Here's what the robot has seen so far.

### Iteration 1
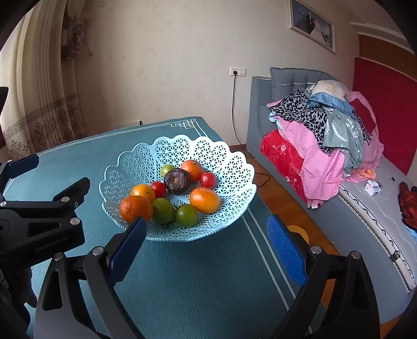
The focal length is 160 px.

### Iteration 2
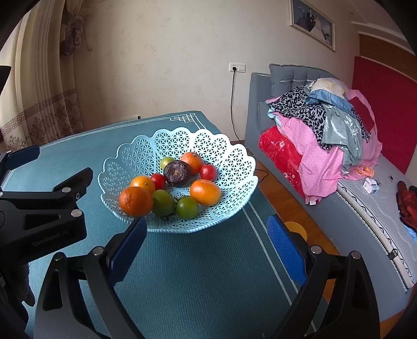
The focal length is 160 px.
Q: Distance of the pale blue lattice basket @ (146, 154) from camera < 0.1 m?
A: No
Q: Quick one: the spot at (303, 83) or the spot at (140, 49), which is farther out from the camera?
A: The spot at (303, 83)
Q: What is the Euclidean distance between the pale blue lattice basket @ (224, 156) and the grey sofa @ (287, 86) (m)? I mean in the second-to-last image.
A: 1.524 m
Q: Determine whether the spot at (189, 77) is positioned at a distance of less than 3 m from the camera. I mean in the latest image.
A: Yes
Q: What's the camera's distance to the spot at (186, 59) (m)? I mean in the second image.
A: 1.163 m
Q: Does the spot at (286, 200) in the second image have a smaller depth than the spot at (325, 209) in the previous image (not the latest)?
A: No
